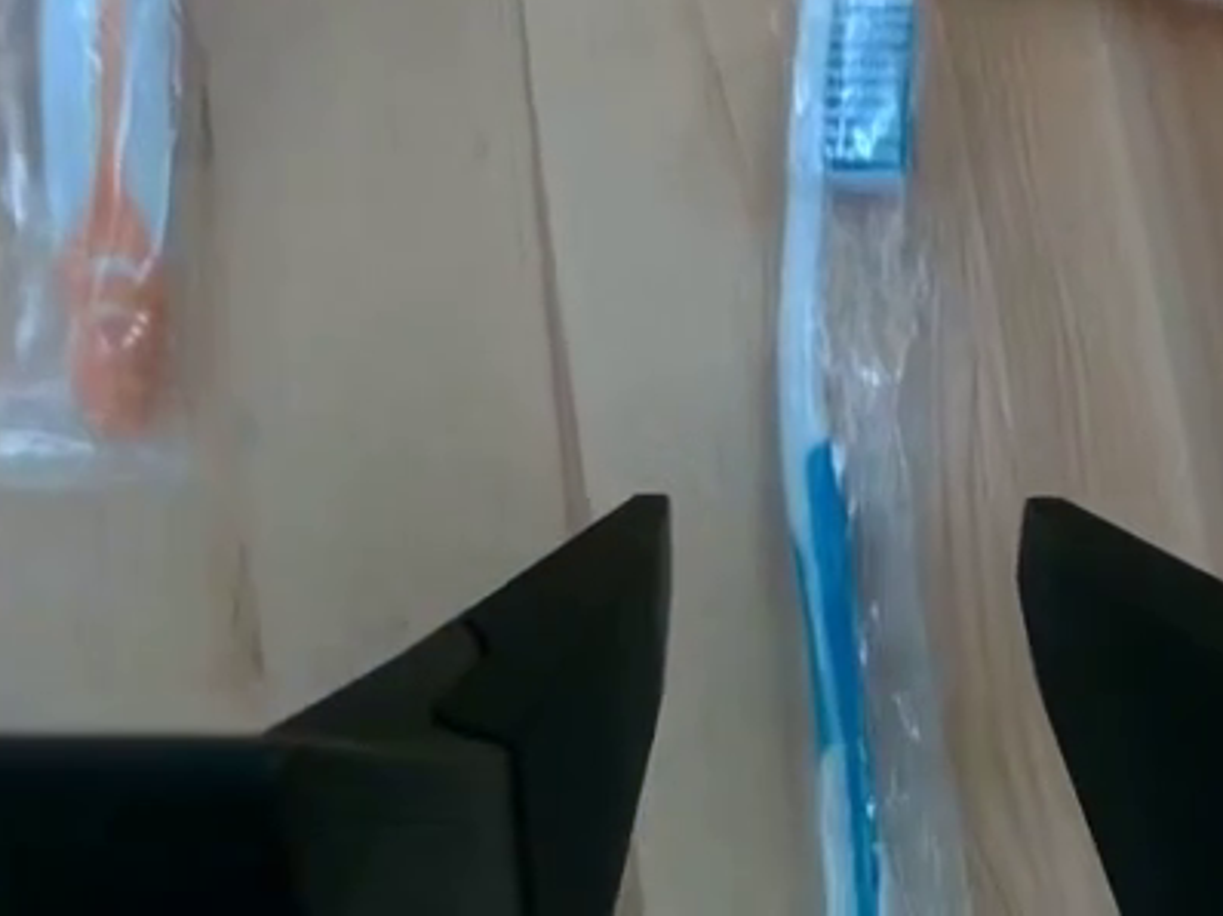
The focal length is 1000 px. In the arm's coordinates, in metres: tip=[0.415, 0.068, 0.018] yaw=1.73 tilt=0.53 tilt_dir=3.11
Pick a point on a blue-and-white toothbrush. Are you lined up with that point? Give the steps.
Blue-and-white toothbrush: pixel (806, 388)
Where the gripper would land: (809, 534)
Error right in the picture ≈ 0.000 m
Error up in the picture ≈ 0.020 m
Picture right, in the arm's axes = (cos(yaw), sin(yaw)) = (cos(1.73), sin(1.73)) = (-0.159, 0.987)
Picture up, in the arm's axes = (-sin(yaw), cos(yaw)) = (-0.987, -0.159)
Move = error right · picture right + error up · picture up = 0.000 · (-0.159, 0.987) + 0.020 · (-0.987, -0.159) = (-0.020, -0.003) m
New position = tip + move = (0.415, 0.068) + (-0.020, -0.003) = (0.395, 0.065) m
Distance to move = √((-0.020)² + (-0.003)²) = 0.02022 m
Lined up (within 0.02 m)? 0.02022 ≥ 0.02, so no
